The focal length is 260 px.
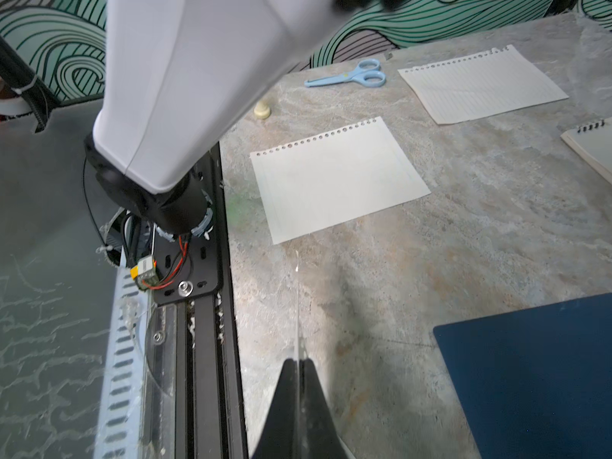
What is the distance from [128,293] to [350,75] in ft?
1.526

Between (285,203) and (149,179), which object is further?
(285,203)

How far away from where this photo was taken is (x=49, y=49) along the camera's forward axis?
1.368 ft

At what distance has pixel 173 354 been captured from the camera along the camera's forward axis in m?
0.252

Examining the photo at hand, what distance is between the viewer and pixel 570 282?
0.286m

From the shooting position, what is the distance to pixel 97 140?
167 mm

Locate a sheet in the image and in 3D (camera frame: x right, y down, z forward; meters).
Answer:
(297, 303), at (-0.009, 0.074, 0.279)

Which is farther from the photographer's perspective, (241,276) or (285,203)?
(285,203)

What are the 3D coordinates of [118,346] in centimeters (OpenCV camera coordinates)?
(-19.4, 11.3, 25.6)

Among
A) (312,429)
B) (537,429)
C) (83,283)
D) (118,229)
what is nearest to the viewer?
(312,429)

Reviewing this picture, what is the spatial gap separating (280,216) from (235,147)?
14.1 cm

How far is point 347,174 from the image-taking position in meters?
0.360

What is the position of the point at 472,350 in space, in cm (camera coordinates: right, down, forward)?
(15.6, 10.6, 25.4)

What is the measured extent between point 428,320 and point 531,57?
0.519 meters

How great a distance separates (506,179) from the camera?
1.152ft

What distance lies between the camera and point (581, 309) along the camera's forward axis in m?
0.271

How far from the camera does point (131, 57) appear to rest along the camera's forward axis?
0.346 feet

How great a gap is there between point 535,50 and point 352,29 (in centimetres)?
34.0
